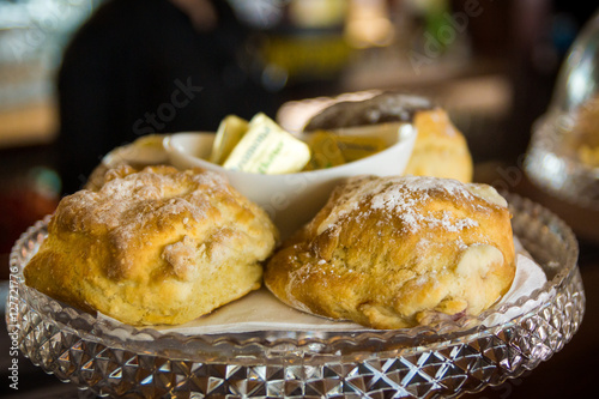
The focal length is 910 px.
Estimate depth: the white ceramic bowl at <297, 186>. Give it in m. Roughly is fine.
Depth: 0.38 meters.
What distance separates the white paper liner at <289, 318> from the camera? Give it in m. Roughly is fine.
0.33 meters, roughly.
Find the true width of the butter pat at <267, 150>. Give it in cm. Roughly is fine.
My estimate is 3 centimeters.
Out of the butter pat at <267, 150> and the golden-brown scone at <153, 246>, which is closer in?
The golden-brown scone.
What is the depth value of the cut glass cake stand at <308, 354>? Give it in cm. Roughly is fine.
30 centimeters or so.
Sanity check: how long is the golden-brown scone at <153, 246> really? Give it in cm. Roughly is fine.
close to 9 centimeters
